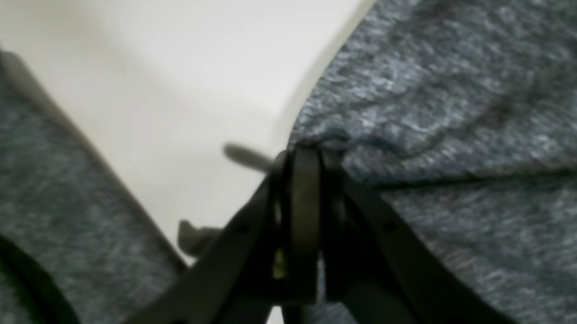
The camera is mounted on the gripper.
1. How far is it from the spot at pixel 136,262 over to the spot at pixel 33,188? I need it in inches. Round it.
~2 inches.
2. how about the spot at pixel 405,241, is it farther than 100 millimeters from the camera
No.
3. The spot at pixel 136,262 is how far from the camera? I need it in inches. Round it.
~6 inches.
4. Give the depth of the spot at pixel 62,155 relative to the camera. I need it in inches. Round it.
~6 inches.
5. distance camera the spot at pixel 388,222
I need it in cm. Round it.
~8 centimeters.
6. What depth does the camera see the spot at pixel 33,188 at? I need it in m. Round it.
~0.15 meters.
